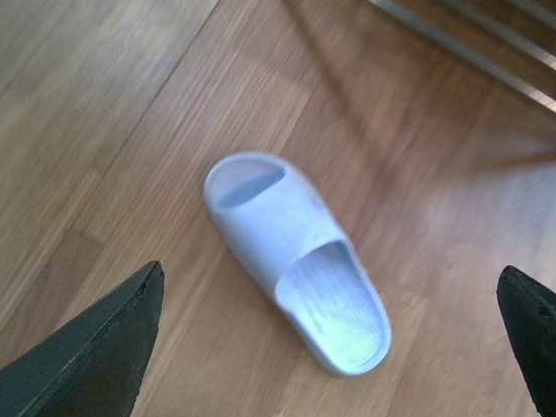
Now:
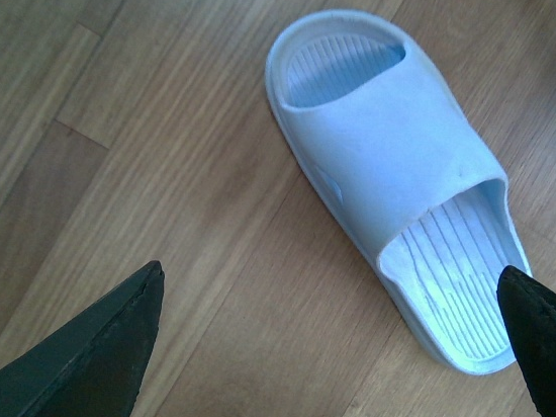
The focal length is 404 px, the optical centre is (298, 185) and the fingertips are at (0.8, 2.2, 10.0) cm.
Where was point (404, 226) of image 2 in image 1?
[285, 271]
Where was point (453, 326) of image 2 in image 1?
[336, 342]
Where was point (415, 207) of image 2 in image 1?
[290, 259]
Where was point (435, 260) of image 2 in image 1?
[319, 298]
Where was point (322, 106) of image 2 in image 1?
[236, 208]
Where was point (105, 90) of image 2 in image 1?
[104, 207]
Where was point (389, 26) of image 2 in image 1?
[276, 159]
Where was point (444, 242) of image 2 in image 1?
[324, 286]
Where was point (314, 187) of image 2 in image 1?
[237, 258]
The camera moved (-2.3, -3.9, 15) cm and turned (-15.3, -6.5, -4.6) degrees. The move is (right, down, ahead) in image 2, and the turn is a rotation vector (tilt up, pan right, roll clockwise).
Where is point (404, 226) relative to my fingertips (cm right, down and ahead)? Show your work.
Match in image 1: (285, 271)
Lens distortion: small
With the camera's turn undone = (285, 271) rotated by (15.3, 6.5, 4.6) degrees = (328, 162)
Shift in x = 328 − 404 = -76 px
Pixels from centre = 328 − 298 = 30 px
Depth = (focal length × move right − pixels from centre × move ahead) ÷ shift = (404 × (-2.3) − 30 × 15) ÷ (-76) = (-929.2 − 450) ÷ (-76) = -1379.2 ÷ (-76) = 18.1 cm
Right of the camera = (x − centre x) × depth ÷ focal length = (404 − 298) × 18.1 ÷ 404 = 4.7 cm
Down from the camera = (y − centre y) × depth ÷ focal length = (226 − 185) × 18.1 ÷ 404 = 1.8 cm
Offset = (right, down, depth) − fingertips = (4.7, 1.8, 18.1) − (0.8, 2.2, 10.0) = (3.9, -0.4, 8.1) cm
Between the fingers? no
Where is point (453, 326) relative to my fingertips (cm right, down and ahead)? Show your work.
Match in image 1: (336, 342)
Lens distortion: small
With the camera's turn undone = (336, 342) rotated by (15.3, 6.5, 4.6) degrees = (371, 233)
Shift in y = 233 − 326 = -93 px
Pixels from centre = 233 − 185 = 48 px
Depth = (focal length × move down − pixels from centre × move ahead) ÷ shift = (404 × (-3.9) − 48 × 15) ÷ (-93) = (-1575.6 − 720) ÷ (-93) = -2295.6 ÷ (-93) = 24.7 cm
Right of the camera = (x − centre x) × depth ÷ focal length = (453 − 298) × 24.7 ÷ 404 = 9.5 cm
Down from the camera = (y − centre y) × depth ÷ focal length = (326 − 185) × 24.7 ÷ 404 = 8.6 cm
Offset = (right, down, depth) − fingertips = (9.5, 8.6, 24.7) − (0.8, 2.2, 10.0) = (8.7, 6.4, 14.7) cm
Between the fingers? no
